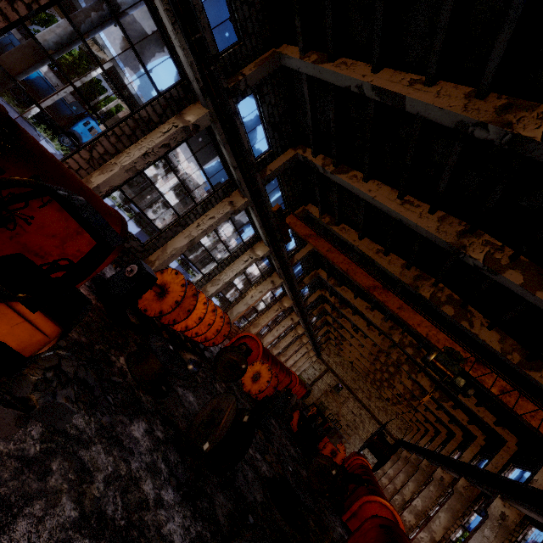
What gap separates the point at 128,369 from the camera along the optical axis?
6.69 m

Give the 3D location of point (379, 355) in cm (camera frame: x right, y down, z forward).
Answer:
(1164, 899, 2922)

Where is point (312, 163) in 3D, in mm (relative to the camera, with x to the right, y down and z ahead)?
(2033, -5345, 13414)

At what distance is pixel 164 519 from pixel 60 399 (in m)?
2.58

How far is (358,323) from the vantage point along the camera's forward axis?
88.1 feet

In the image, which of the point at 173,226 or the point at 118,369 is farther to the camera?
the point at 173,226

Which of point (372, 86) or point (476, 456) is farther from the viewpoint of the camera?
point (476, 456)

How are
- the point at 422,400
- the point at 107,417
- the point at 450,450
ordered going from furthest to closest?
the point at 450,450, the point at 422,400, the point at 107,417

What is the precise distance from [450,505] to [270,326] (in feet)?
59.6

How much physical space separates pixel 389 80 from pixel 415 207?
476 centimetres

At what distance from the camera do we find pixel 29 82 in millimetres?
21469

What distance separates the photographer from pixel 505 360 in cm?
1172

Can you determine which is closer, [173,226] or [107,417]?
[107,417]

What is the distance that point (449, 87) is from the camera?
281 inches

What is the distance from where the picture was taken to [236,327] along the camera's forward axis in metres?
23.0

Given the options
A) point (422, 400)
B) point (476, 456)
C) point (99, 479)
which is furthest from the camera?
point (476, 456)

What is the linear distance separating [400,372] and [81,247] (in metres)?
30.1

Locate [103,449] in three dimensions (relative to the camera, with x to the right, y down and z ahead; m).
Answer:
(-2.70, 2.85, 4.36)

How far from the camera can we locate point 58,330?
11.8ft

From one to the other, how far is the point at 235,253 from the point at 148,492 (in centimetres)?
1307

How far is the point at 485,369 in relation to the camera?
418 inches

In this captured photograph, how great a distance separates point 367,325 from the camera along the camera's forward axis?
26016mm

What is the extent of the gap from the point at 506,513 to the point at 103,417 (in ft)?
58.6
